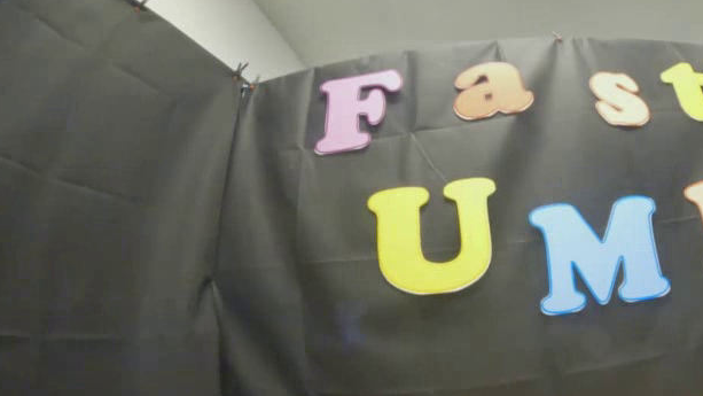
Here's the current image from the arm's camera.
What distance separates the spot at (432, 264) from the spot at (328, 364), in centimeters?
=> ~44.4 cm
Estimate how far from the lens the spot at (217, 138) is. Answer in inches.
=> ~53.0 in
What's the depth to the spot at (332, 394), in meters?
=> ~0.913 m
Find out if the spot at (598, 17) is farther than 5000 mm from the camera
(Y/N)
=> N
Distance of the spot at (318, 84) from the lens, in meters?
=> ~1.416 m
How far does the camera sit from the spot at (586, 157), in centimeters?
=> ~92.0 cm
